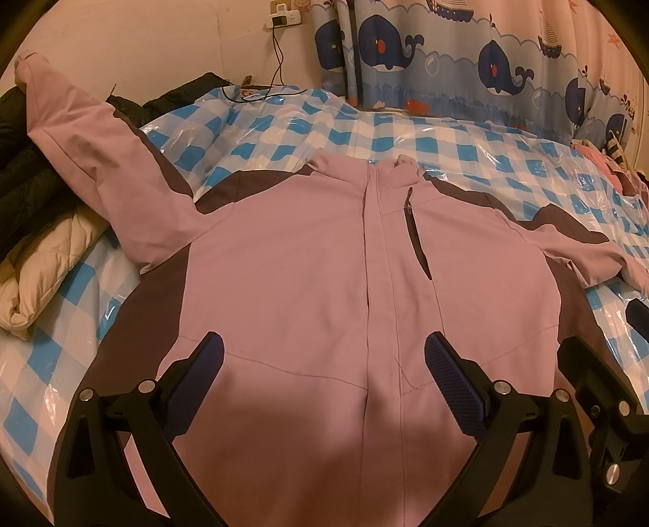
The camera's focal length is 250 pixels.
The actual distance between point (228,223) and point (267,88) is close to 69.5 cm.
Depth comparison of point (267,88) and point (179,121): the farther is point (267,88).
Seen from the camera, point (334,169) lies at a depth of 38.3 cm.
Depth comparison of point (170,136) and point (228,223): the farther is point (170,136).
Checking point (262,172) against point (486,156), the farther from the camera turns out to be point (486,156).
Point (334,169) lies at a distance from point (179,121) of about 36.5 cm.
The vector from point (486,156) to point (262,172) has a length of 53.7 cm.
